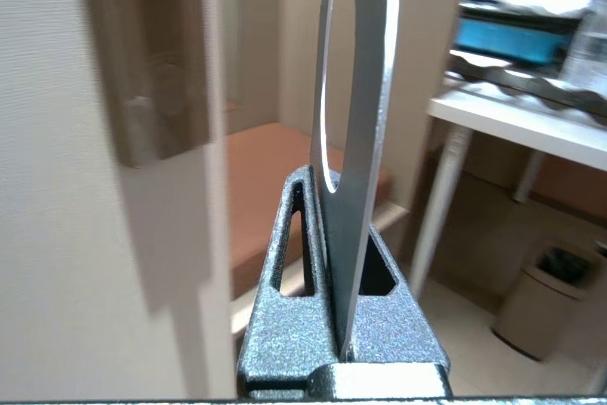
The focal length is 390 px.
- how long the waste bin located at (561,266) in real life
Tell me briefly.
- The longest side of the waste bin located at (561,266) is approximately 0.34 m.
